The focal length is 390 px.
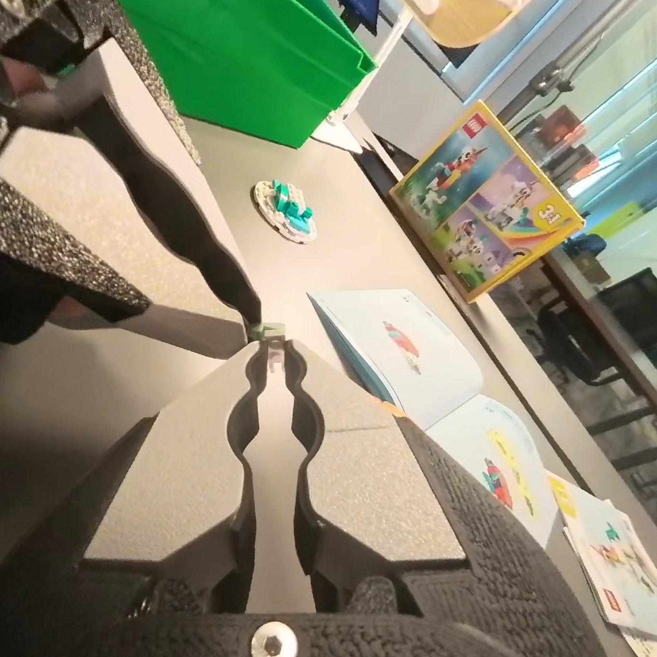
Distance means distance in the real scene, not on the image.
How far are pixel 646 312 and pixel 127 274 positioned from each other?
338.3 centimetres

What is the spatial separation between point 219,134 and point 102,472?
0.337 metres

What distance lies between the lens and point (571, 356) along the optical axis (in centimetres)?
268.8

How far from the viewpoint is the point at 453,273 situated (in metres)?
0.555

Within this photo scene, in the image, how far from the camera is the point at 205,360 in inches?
7.33

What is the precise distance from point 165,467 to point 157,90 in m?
0.108

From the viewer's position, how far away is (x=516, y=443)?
0.342m

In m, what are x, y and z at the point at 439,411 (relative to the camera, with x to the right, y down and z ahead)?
(0.081, 0.066, 0.304)

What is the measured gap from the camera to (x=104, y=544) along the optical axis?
58 millimetres

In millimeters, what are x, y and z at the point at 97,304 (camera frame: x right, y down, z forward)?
(-55, -5, 87)

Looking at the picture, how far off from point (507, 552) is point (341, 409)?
0.045 meters

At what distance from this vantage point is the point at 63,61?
0.097 m

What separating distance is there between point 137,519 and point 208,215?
0.308 ft

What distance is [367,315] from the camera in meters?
0.320

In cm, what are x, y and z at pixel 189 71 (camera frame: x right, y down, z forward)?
(-10.1, -17.7, 29.0)

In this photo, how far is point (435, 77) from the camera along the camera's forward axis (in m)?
4.398

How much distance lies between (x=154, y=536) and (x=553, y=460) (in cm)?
46.6

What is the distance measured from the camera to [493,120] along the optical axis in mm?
522
